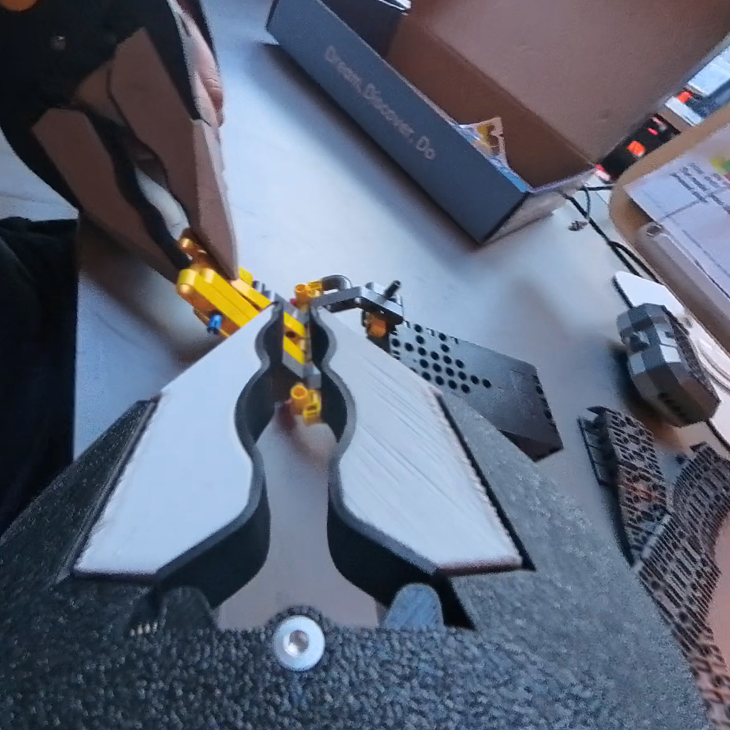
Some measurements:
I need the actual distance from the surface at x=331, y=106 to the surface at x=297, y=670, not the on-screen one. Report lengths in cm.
About 48 centimeters.
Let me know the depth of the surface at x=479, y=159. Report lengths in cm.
About 38 centimeters.
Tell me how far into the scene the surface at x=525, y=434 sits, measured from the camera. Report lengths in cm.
About 24 centimeters.
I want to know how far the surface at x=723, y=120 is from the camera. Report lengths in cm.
About 43 centimeters.
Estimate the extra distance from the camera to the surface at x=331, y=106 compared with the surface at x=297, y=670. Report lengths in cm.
About 39 centimeters.
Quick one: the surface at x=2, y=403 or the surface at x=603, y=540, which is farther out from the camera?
The surface at x=2, y=403.
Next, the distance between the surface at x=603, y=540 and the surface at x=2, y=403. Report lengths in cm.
About 19 centimeters.
